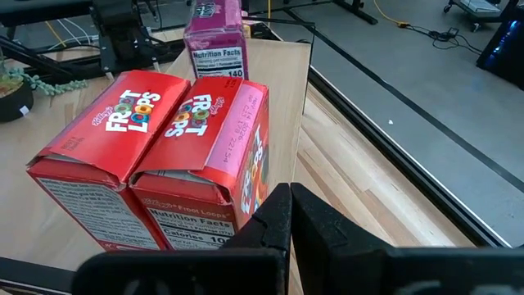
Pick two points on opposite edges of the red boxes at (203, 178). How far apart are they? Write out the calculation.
Physical size ≈ 8.8 cm
Edges: (164, 237), (265, 87)
Size in the image = √((265 − 164)² + (237 − 87)²) = 181 px
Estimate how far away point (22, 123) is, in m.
0.511
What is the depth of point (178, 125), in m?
0.111
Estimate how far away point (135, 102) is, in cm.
12.1
